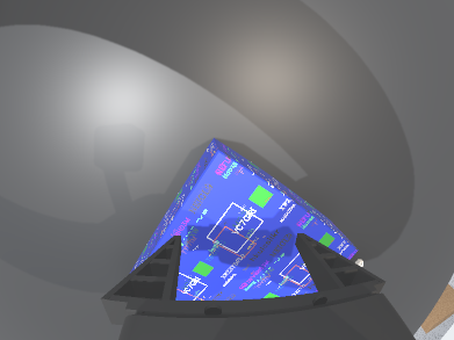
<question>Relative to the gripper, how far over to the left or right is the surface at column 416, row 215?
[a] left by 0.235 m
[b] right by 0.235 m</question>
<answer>b</answer>
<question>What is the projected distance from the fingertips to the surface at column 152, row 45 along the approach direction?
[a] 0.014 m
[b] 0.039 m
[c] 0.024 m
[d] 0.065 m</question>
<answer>d</answer>
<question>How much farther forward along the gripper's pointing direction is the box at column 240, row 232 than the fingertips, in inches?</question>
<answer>0.5 in</answer>
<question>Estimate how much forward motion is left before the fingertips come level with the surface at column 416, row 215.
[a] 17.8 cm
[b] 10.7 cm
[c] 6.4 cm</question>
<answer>c</answer>
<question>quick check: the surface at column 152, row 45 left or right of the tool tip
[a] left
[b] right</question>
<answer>a</answer>
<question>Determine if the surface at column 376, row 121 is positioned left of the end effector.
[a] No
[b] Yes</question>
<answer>a</answer>
